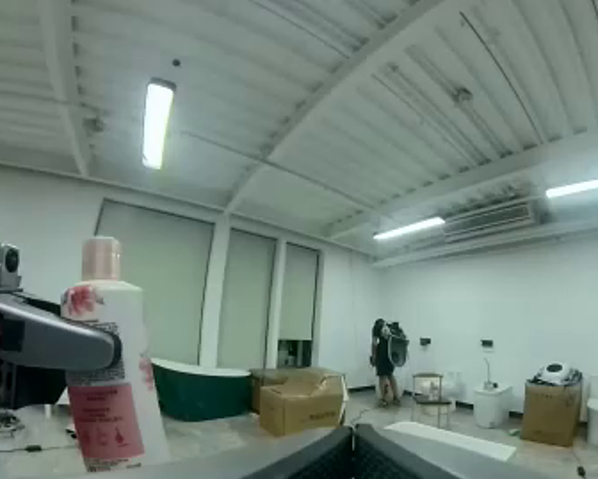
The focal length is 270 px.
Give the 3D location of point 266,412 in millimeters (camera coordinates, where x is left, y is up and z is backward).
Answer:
(431, -1848, -2589)

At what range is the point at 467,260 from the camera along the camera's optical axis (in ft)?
12.234

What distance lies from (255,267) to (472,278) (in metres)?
3.421

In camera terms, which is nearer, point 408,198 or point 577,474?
point 577,474

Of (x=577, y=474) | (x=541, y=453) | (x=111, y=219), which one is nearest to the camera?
(x=577, y=474)

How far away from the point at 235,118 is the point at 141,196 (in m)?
2.105

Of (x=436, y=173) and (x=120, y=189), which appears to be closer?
(x=436, y=173)

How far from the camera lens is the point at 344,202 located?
12.233 ft

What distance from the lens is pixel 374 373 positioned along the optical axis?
4.592 metres

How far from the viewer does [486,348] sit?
9.934 feet

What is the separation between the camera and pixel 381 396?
3.570 metres

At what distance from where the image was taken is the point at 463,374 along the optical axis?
3200mm

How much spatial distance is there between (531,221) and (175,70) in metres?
3.891

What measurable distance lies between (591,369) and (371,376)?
3695mm

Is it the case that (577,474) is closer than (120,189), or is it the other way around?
(577,474)

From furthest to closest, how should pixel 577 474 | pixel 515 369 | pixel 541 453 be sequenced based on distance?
pixel 515 369 → pixel 541 453 → pixel 577 474

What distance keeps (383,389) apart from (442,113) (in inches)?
146.52

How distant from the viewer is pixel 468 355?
3.234 meters

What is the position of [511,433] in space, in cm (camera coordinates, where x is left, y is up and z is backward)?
(-234.4, -213.4, -190.5)

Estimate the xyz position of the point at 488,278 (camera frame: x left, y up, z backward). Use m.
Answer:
(-2.778, -0.490, -3.321)

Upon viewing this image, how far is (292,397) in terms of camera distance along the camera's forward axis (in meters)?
2.387

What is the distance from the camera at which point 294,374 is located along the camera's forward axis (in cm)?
308.0

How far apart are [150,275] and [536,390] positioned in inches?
194.71
